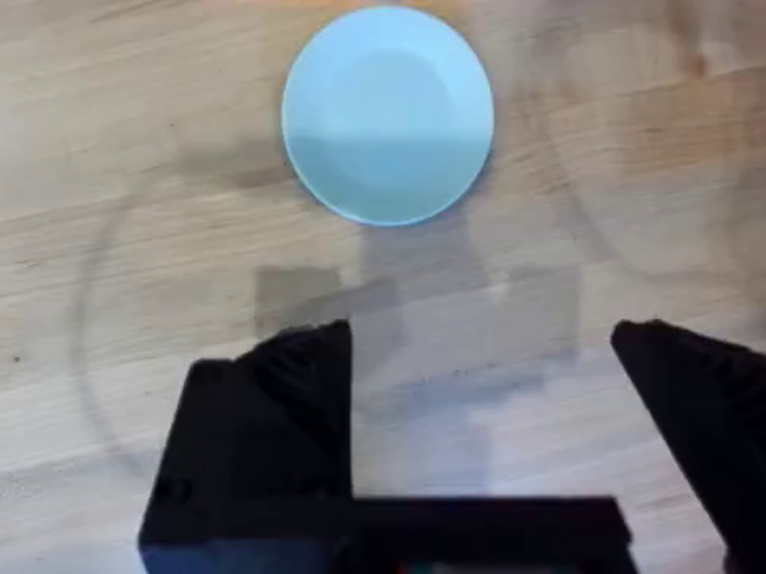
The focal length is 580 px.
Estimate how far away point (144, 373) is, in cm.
33.2
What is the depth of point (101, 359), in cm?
32.9
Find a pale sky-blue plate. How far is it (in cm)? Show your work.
Pixel: (385, 101)
Opposite edges: (283, 116), (492, 116)
Span in the image = 492 - 283 = 209 px
Physical span ≈ 11.3 cm
Distance = focal length * physical span / span in the image = 580 * 11.3 / 209 = 31.4 cm
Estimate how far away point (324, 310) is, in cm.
33.3
